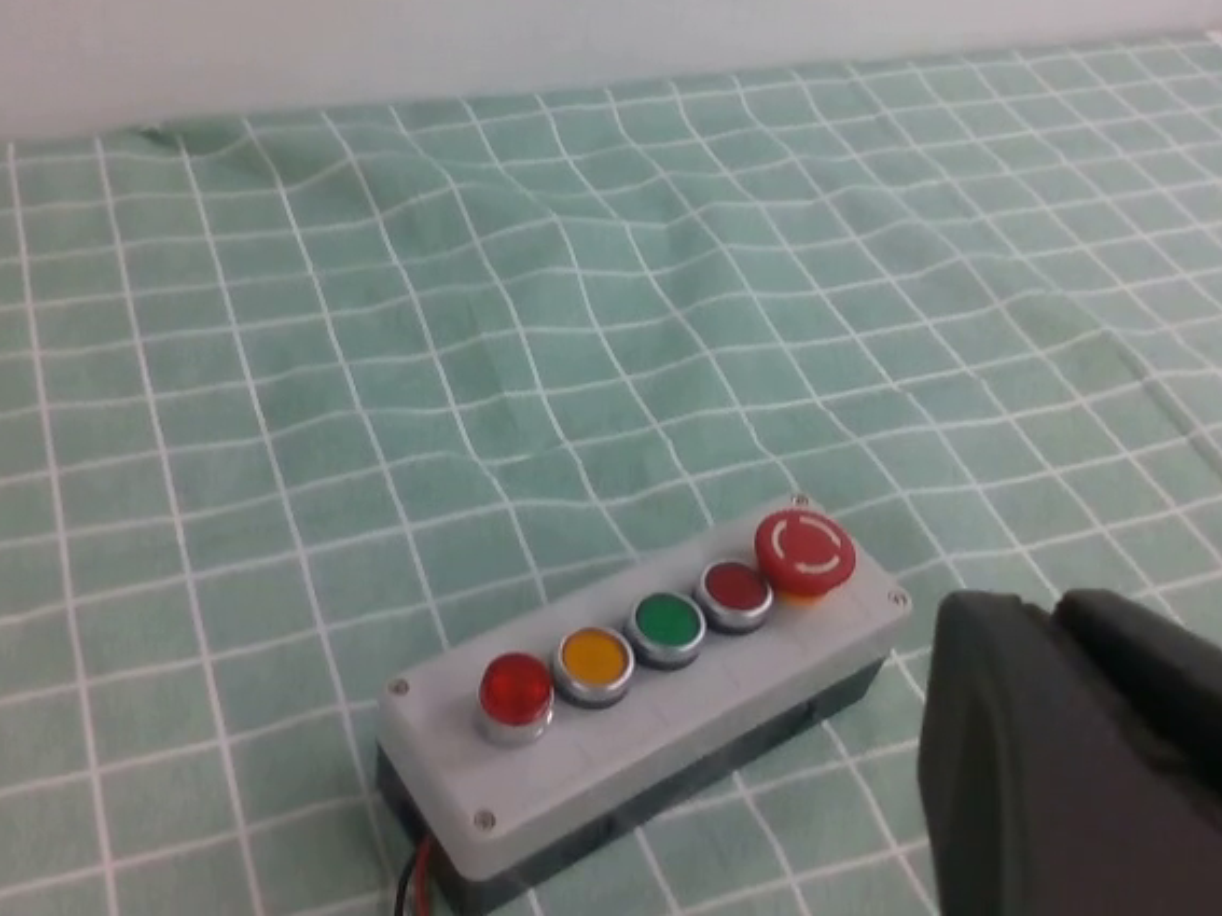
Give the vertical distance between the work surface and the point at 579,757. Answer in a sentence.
It's 6.4 cm up.
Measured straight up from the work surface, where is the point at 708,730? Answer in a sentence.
Its height is 5.6 cm.
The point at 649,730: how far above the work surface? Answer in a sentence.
It's 6.4 cm up.
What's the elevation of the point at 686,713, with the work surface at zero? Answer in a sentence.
It's 6.4 cm up.
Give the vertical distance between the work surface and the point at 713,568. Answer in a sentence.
Its height is 7.6 cm.
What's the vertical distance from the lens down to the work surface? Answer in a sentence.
It's 46.1 cm up.
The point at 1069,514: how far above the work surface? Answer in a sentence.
It's 0.0 cm up.
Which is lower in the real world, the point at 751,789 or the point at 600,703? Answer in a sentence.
It's the point at 751,789.
